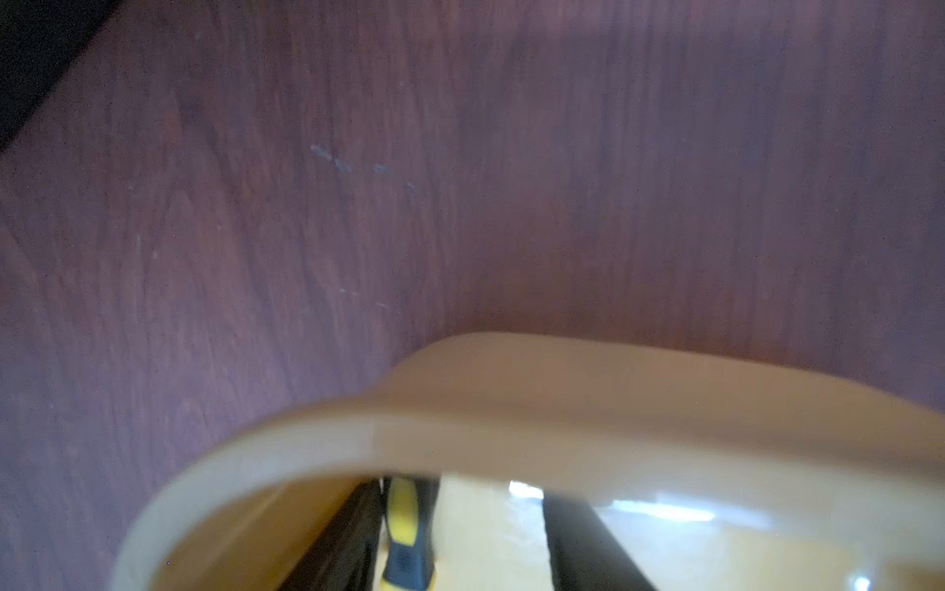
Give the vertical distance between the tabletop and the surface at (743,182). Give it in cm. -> about 0 centimeters
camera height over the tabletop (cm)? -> about 9 centimeters
